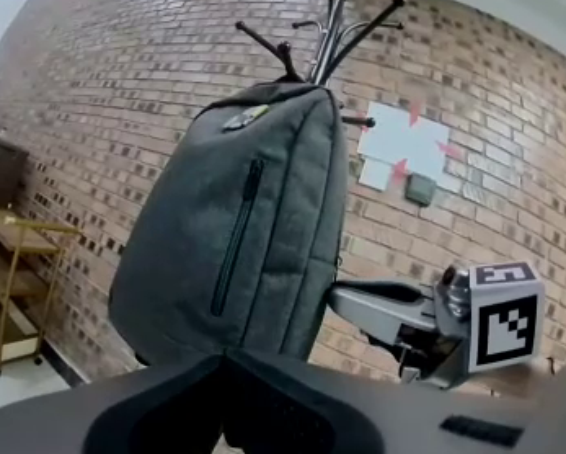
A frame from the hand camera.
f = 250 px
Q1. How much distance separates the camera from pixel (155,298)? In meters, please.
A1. roughly 0.243 meters

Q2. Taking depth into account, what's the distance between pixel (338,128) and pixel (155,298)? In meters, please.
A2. roughly 0.280 meters

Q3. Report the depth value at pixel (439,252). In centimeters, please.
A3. roughly 75.8 centimeters

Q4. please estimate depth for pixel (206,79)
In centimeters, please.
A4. roughly 93.9 centimeters

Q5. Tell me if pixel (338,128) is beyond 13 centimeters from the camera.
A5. yes

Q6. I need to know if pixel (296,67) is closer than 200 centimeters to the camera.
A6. yes

